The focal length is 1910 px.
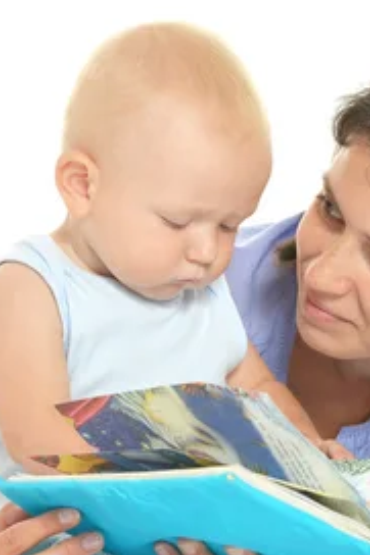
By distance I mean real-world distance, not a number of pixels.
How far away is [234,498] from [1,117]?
9.38 ft

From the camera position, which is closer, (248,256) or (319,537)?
(319,537)

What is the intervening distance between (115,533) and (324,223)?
28.6 inches

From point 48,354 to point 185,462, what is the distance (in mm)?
293

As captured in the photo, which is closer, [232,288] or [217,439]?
[217,439]

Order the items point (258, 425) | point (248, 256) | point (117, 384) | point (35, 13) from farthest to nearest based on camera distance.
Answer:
point (35, 13)
point (248, 256)
point (117, 384)
point (258, 425)

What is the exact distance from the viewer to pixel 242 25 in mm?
5032

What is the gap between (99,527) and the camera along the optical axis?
7.88ft

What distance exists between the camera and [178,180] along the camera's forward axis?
250 cm

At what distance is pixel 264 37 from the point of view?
500 cm

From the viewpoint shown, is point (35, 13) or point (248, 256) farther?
point (35, 13)

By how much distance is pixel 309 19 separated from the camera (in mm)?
5023

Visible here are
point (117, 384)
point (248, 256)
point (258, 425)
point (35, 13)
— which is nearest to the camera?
point (258, 425)

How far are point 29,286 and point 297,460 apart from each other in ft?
1.61

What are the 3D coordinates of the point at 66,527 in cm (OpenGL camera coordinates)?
(-15, -31, -237)

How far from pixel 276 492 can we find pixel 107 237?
0.54 m

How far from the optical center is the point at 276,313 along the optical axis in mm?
3154

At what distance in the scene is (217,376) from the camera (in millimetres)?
2813

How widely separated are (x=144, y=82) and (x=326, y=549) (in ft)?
2.18

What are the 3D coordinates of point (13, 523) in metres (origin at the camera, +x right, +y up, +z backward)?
(-0.22, -0.32, -2.50)

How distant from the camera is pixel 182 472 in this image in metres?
2.17

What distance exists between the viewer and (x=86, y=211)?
102 inches

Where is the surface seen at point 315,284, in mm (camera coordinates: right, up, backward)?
(195, -11, -2841)
